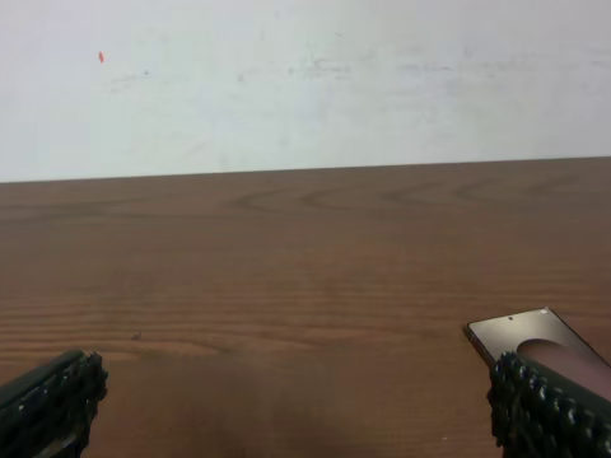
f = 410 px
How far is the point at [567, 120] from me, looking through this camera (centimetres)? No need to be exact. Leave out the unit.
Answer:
62
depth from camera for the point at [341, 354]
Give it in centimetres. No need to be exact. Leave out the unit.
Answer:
32
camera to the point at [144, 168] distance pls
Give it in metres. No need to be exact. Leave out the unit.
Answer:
0.59
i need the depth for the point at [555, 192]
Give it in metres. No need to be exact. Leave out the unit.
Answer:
0.55
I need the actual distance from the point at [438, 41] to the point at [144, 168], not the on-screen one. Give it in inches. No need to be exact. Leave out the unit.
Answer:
17
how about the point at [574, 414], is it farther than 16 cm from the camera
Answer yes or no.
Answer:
no
